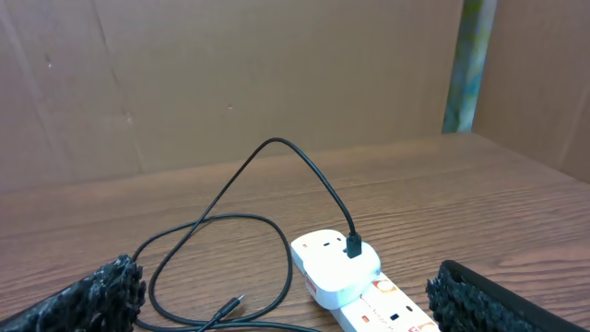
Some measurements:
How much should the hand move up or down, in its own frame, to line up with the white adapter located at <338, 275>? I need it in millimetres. 128 mm down
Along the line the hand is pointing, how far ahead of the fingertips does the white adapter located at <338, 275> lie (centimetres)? 12.9 cm
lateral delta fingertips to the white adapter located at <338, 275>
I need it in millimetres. 40 mm right
